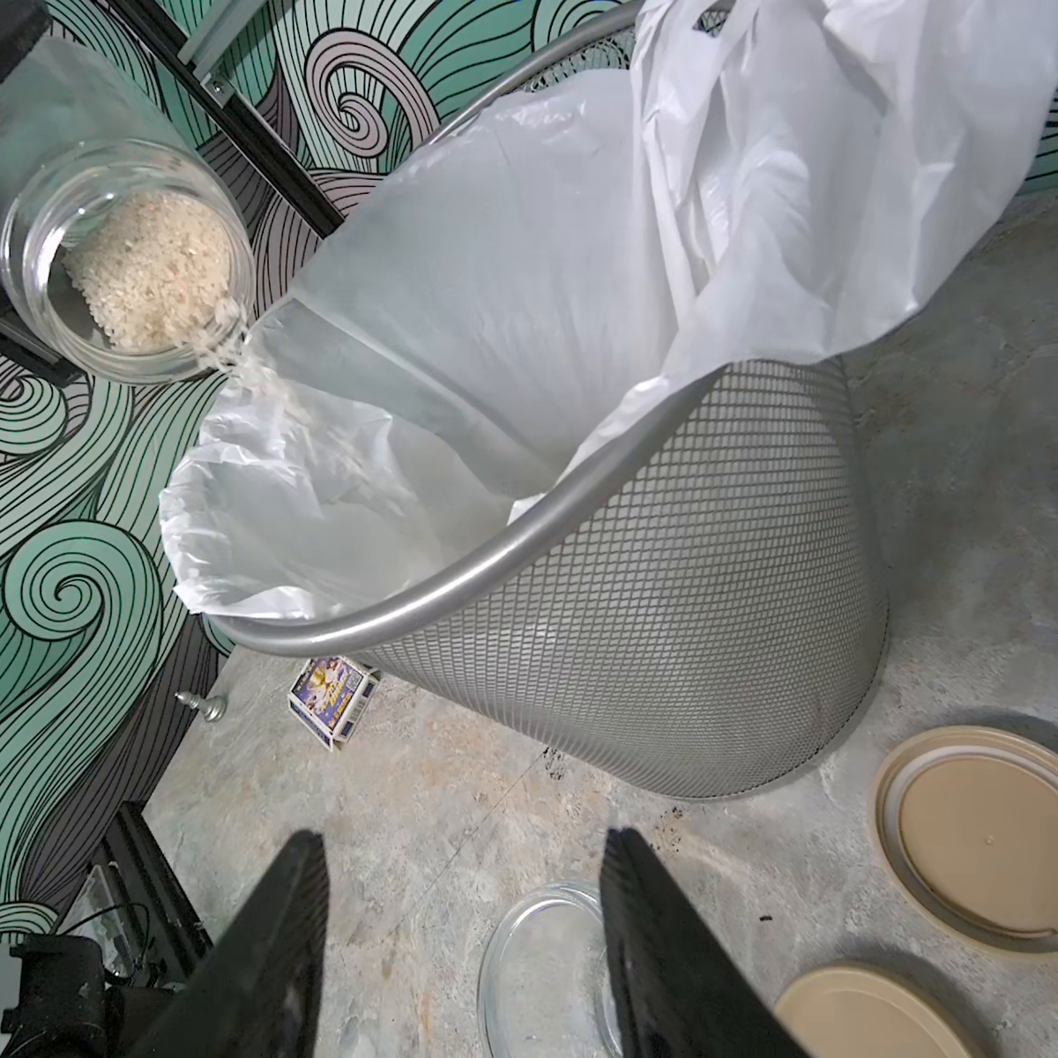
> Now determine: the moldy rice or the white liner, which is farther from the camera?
The white liner
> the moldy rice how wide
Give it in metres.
0.058 m
